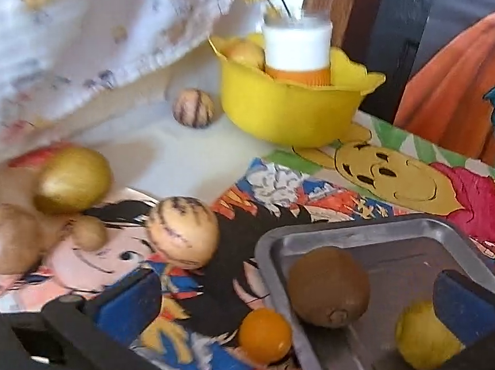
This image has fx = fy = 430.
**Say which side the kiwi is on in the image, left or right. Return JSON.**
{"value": "right"}

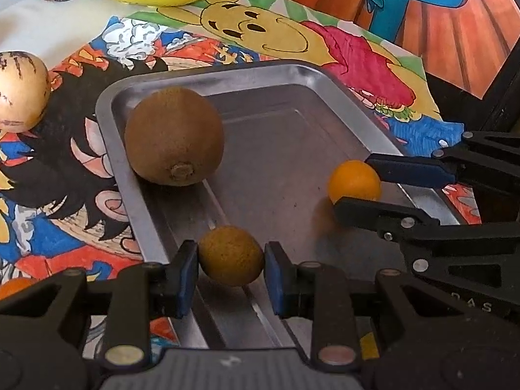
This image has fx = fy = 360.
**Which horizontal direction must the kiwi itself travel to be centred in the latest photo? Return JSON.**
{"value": "right"}

